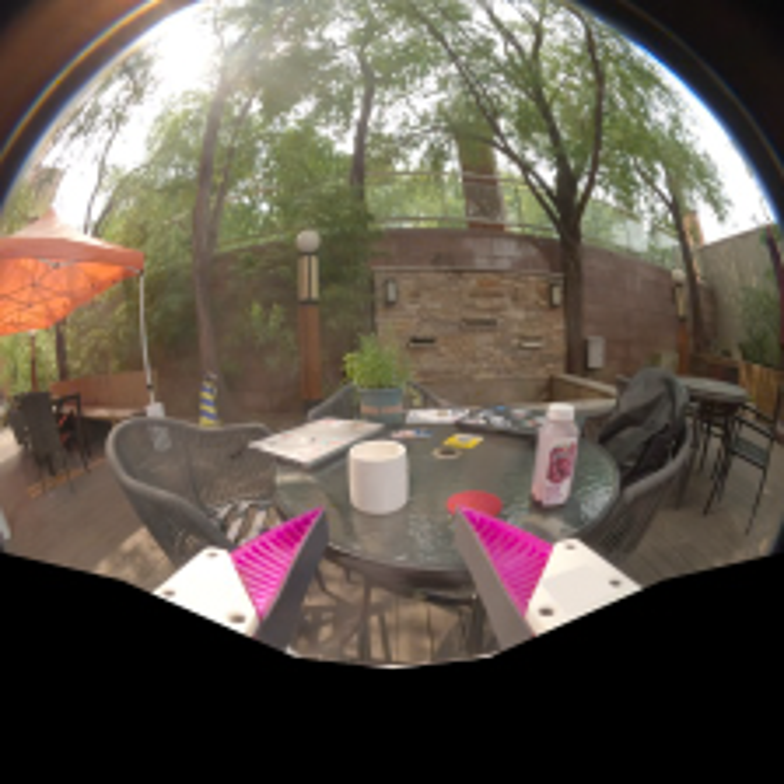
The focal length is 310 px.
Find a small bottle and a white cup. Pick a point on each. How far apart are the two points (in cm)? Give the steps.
Small bottle: pixel (558, 446), depth ≈ 39.3 cm
White cup: pixel (376, 470), depth ≈ 42.9 cm
Gap across the image ≈ 26.6 cm
Depth gap = 42.9 - 39.3 = 3.6 cm
Total distance = √(gap across the image² + depth gap²) = √(26.6² + 3.6²) = 26.8 cm
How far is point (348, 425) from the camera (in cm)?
86.0
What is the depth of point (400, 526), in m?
0.403
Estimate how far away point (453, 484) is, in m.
0.526
